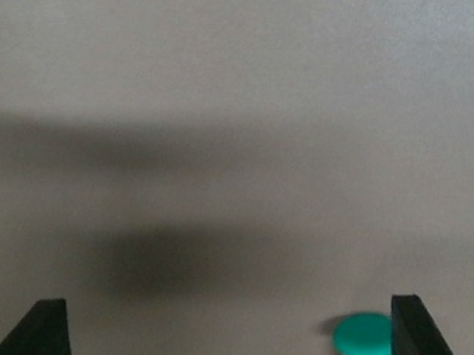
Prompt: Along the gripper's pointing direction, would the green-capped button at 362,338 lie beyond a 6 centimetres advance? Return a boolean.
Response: True

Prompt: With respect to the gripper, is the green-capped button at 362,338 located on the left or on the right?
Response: Right

